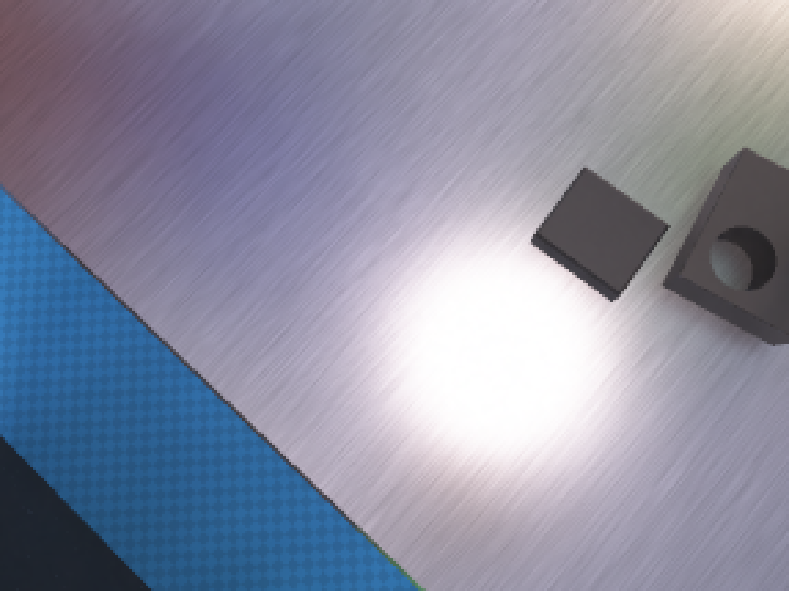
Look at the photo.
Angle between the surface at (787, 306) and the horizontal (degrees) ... 0°
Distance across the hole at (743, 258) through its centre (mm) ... 27 millimetres
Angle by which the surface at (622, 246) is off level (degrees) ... 0°
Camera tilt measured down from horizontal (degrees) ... 82°
